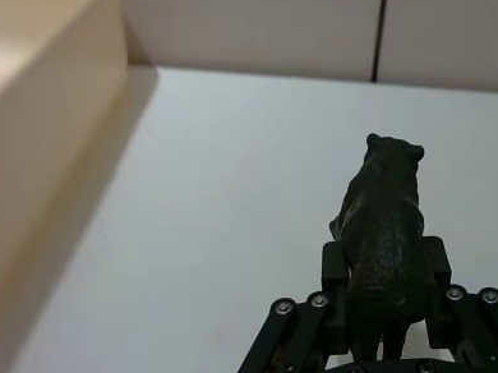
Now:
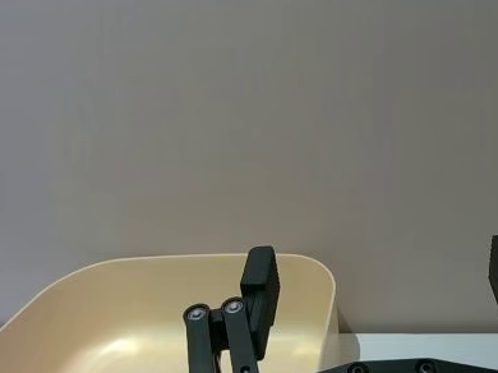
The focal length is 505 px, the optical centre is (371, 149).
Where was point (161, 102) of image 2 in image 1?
out of view
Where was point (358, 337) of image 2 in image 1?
[159, 72]
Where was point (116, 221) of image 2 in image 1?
out of view
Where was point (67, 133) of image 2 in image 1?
out of view
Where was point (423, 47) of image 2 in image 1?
out of view
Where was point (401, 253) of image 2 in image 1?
out of view
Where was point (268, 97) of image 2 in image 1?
out of view
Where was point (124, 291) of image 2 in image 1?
out of view
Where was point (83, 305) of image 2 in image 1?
out of view
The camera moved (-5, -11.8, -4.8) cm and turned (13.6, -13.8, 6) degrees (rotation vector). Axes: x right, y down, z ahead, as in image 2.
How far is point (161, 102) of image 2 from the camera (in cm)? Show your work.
Same point in image 1: out of view, so can't triangulate
Estimated depth ≈ 35.8 cm
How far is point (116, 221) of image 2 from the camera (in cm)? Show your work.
Same point in image 1: out of view, so can't triangulate
Estimated depth ≈ 41.5 cm
